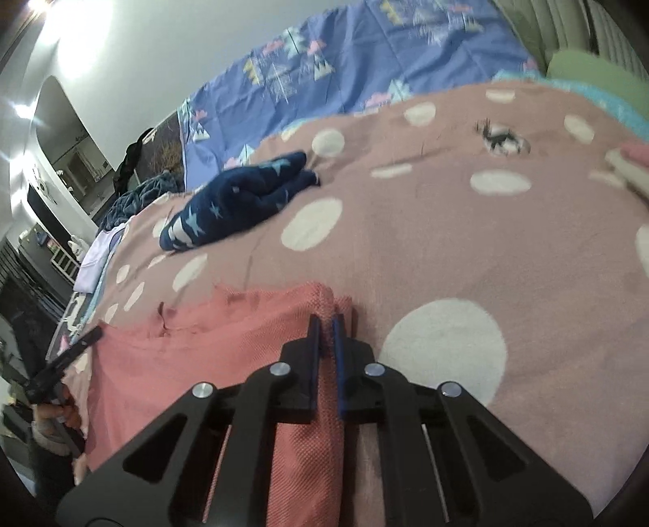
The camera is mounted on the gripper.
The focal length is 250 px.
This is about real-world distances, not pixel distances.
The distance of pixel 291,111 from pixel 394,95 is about 37 cm.
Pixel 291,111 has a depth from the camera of 79 cm.
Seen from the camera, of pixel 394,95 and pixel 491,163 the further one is pixel 394,95.
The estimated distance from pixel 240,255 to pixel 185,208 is 25 cm.
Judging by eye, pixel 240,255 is 27 cm from the camera.
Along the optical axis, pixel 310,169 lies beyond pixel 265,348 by 31 cm.
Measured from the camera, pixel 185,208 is 41 cm away.
